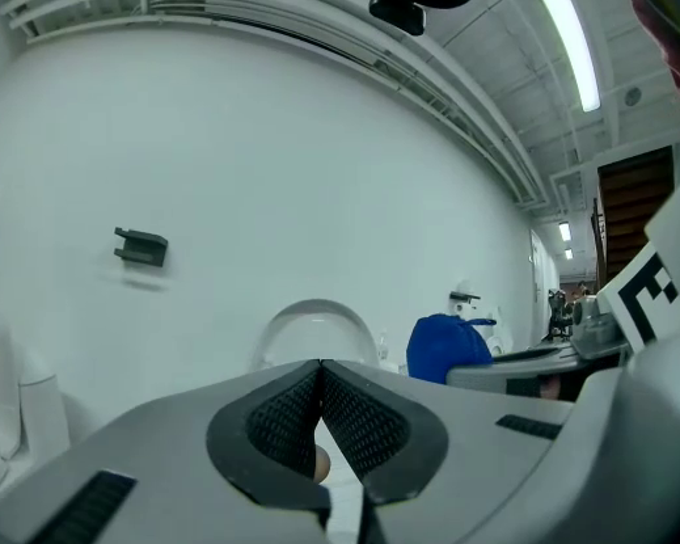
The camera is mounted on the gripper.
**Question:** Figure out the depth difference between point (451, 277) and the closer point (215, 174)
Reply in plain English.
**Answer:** Taking point (215, 174) as the reference, point (451, 277) is farther away by 68.1 centimeters.

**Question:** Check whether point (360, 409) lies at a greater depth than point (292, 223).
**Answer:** No.

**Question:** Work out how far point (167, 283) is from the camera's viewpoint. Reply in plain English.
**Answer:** The z-distance from the camera to point (167, 283) is 57.4 centimeters.

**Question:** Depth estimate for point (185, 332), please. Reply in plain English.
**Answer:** Judging by eye, point (185, 332) is 59.1 centimeters from the camera.

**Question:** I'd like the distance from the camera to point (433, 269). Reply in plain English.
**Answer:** Point (433, 269) is at a depth of 126.1 centimeters.

